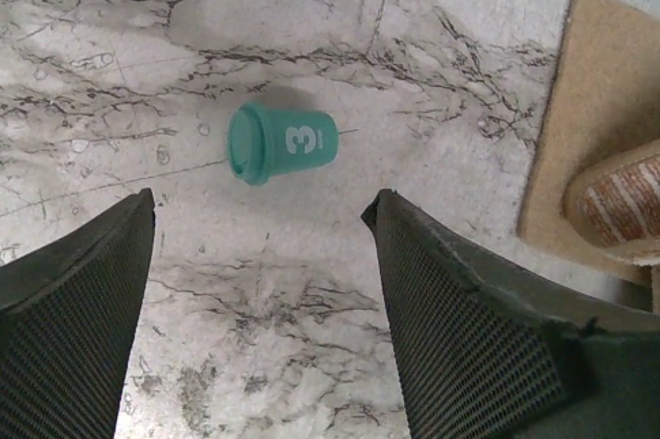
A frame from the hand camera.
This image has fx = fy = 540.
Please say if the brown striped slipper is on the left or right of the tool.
Right
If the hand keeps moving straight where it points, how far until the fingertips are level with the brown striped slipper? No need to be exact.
6cm
